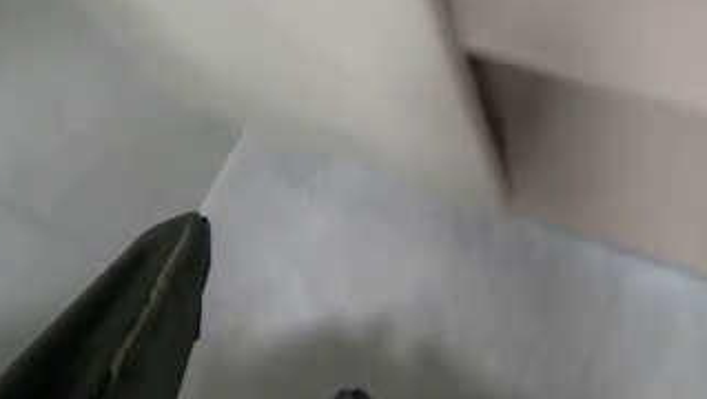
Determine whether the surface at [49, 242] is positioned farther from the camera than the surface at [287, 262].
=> No.
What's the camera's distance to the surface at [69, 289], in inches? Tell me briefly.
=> Approximately 32.9 inches.
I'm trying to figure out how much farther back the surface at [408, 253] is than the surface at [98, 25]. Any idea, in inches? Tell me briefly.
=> Close to 5.9 inches.
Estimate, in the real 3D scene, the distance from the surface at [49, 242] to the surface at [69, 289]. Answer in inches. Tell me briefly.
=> About 2.6 inches, straight-line.
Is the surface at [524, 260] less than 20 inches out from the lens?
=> No.
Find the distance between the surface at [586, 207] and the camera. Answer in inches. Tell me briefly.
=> About 28.8 inches.
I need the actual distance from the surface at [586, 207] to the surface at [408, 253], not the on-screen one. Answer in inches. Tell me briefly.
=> About 9.8 inches apart.
